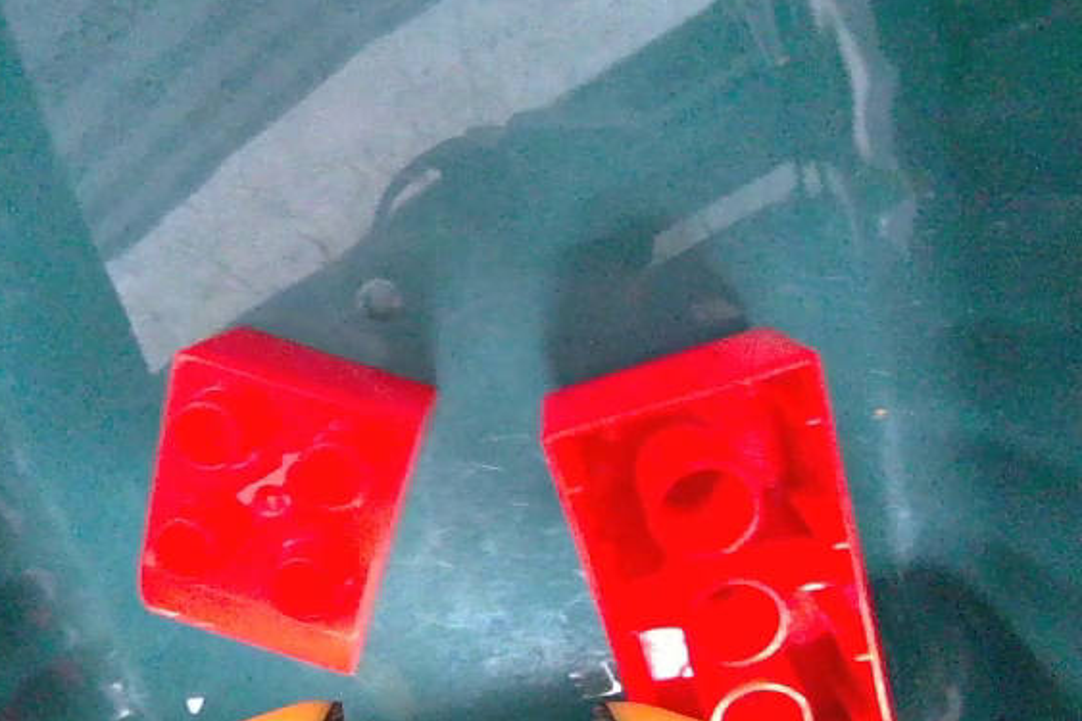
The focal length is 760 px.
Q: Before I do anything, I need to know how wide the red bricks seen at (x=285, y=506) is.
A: Somewhere near 31 millimetres.
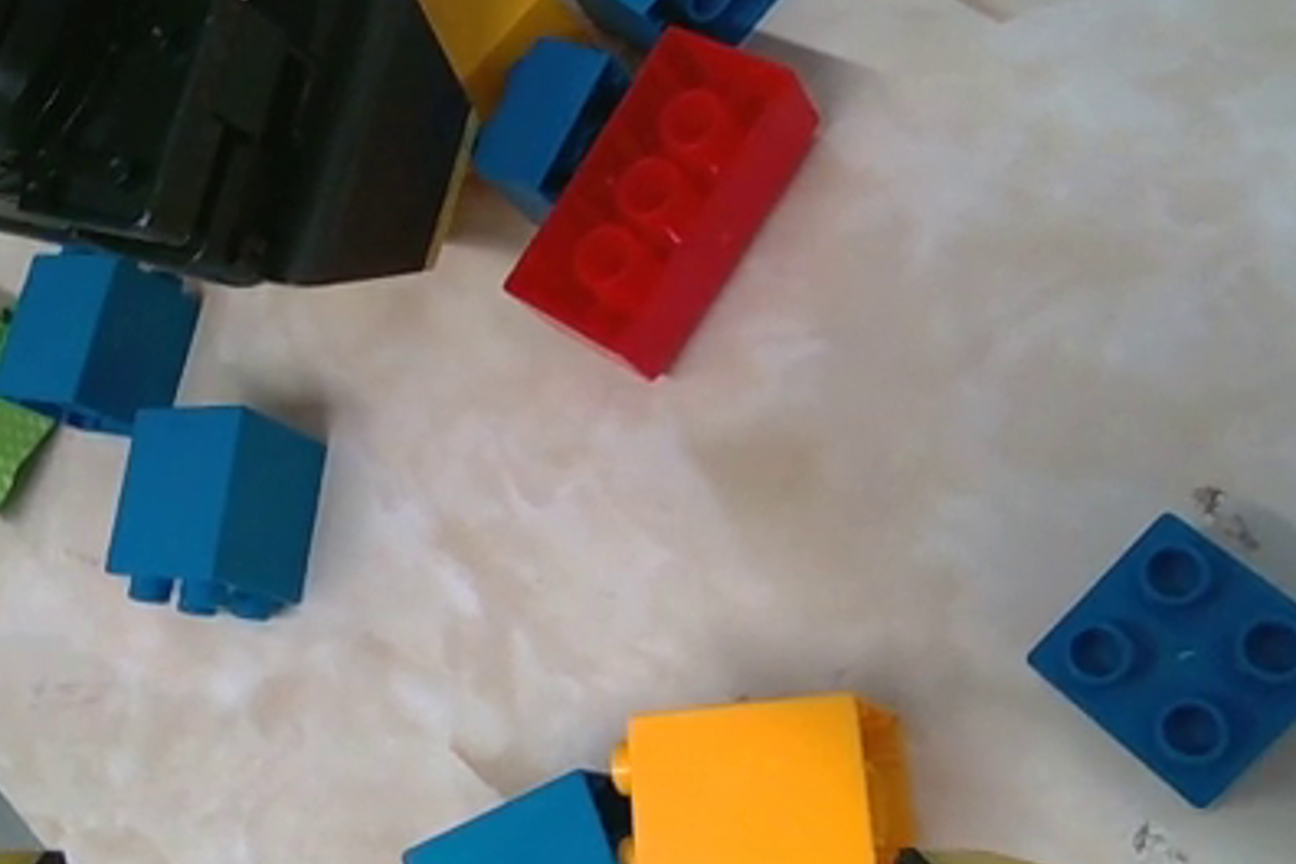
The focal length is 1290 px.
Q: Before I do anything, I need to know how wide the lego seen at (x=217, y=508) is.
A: Somewhere near 43 millimetres.
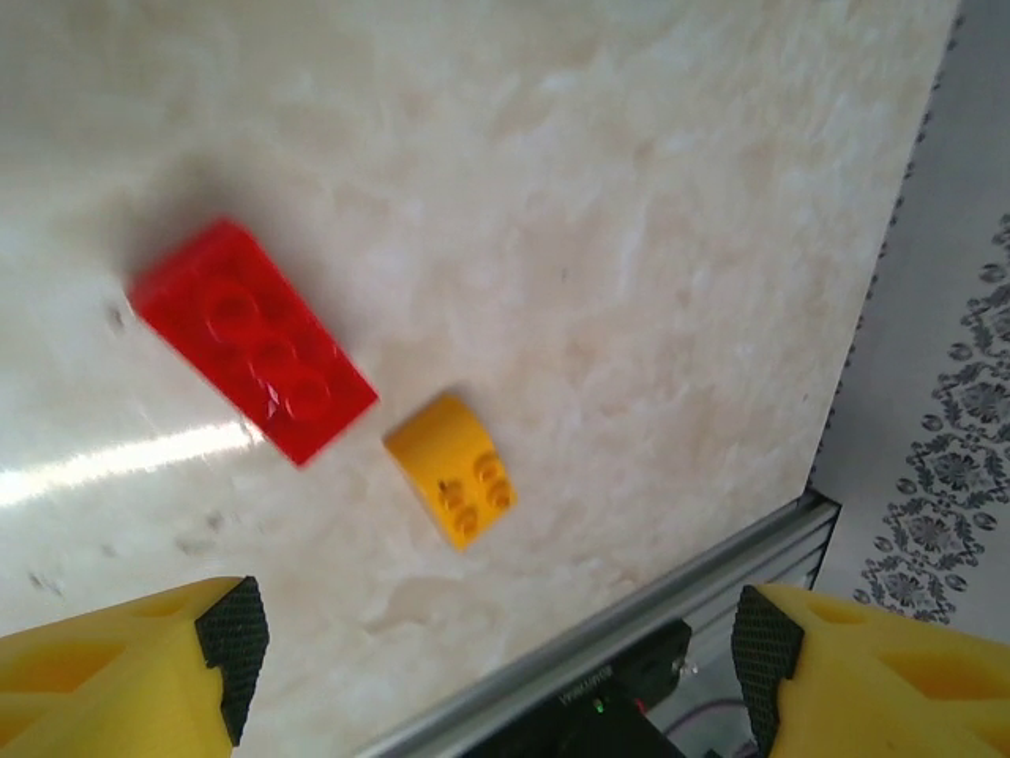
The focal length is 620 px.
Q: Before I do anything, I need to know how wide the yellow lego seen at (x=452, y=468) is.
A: Somewhere near 32 millimetres.
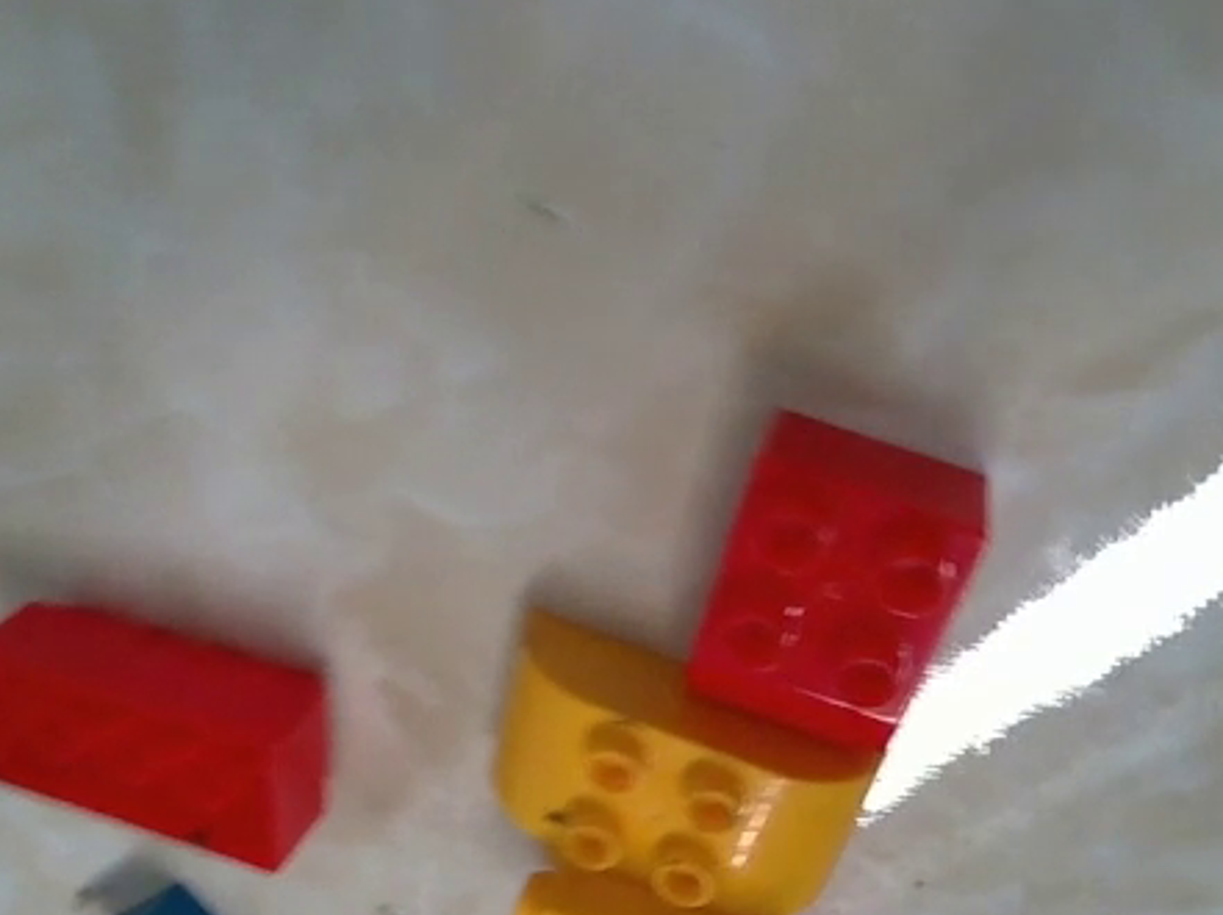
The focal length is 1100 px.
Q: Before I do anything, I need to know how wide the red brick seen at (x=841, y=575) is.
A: Somewhere near 31 millimetres.
